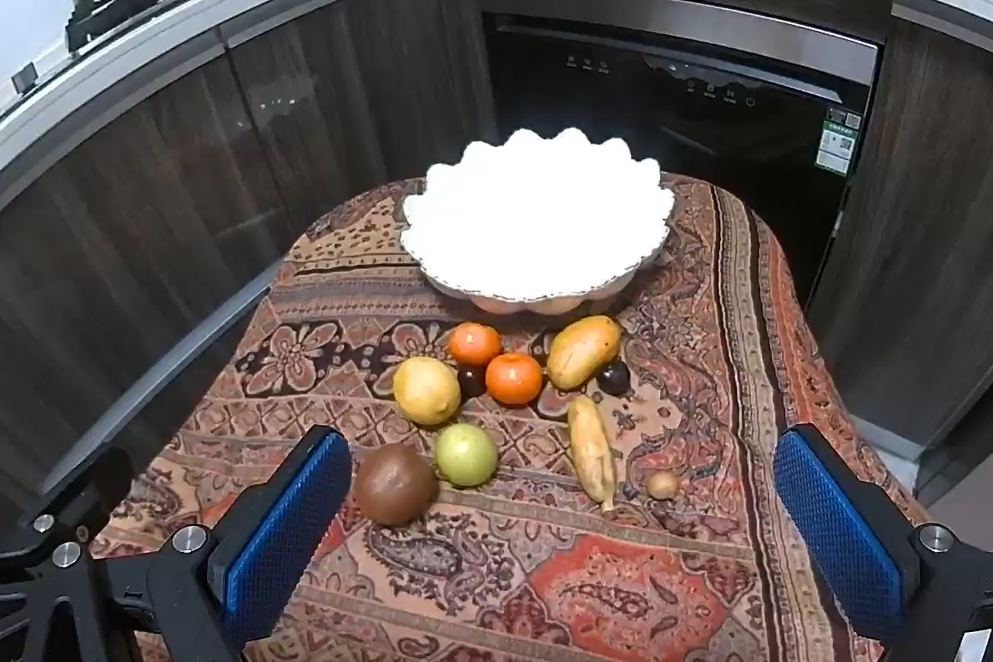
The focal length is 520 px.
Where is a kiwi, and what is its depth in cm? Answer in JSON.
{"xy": [396, 484], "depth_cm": 33.5}
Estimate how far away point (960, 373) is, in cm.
60.7
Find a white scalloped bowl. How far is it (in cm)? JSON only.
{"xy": [538, 225], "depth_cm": 59.5}
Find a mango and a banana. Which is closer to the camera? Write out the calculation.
Mango: at (584, 351), depth: about 43.4 cm
Banana: at (592, 452), depth: about 36.9 cm
Comparison: 36.9 < 43.4
Answer: banana
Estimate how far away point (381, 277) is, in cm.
56.0
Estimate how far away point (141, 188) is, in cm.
45.5
